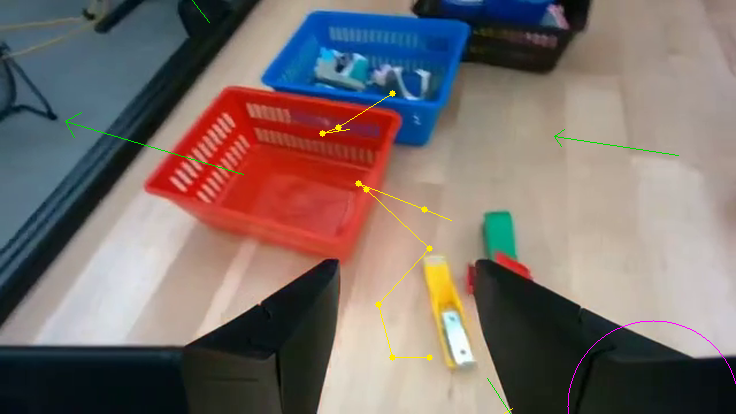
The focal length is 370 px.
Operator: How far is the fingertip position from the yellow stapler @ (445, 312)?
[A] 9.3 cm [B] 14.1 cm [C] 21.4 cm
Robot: B
